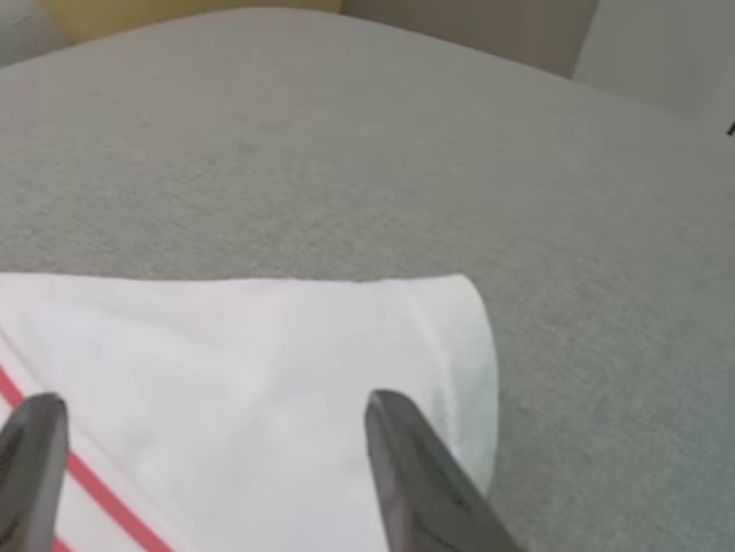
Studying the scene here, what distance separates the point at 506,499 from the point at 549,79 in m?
0.35

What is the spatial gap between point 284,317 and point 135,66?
259 millimetres

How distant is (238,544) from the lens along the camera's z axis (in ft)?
0.49

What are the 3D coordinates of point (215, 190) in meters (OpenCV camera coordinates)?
(-0.057, -0.032, 0.288)

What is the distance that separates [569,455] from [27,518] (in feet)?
0.56

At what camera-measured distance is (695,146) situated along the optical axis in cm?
44.2

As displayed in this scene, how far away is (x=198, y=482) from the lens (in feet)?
0.52

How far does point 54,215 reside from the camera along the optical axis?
9.96 inches

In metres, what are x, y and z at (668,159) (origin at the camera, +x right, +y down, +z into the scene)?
(0.145, -0.056, 0.418)

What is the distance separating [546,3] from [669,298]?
0.55 metres

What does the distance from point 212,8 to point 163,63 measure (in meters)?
0.29

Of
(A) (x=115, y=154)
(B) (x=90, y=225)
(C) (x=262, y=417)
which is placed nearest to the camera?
(C) (x=262, y=417)

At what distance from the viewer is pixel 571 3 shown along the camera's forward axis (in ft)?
2.73

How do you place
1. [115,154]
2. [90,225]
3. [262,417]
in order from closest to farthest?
[262,417], [90,225], [115,154]

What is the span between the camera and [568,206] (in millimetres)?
344

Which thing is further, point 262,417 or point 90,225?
point 90,225

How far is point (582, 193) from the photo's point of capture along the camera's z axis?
358mm

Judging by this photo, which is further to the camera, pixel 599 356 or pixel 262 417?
pixel 599 356

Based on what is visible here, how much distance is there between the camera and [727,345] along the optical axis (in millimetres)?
287

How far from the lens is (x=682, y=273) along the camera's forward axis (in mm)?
319

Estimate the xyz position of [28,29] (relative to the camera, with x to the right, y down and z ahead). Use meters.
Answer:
(-0.264, -0.197, 0.586)
